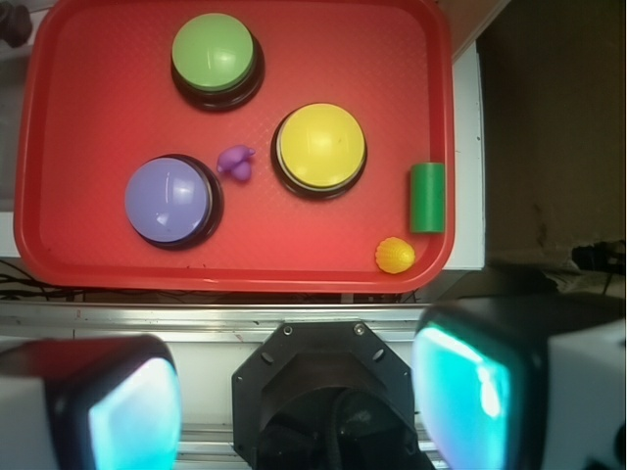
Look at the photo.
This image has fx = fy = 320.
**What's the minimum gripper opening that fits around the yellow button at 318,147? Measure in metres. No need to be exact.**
Looks like 0.07 metres.

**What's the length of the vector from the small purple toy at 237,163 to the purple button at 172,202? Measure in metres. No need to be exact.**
0.06 metres or so.

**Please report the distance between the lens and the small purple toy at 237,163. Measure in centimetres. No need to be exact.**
27 centimetres or so.

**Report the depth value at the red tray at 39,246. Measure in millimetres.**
Roughly 284 millimetres.

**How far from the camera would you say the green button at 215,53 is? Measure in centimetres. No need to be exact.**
Close to 27 centimetres.

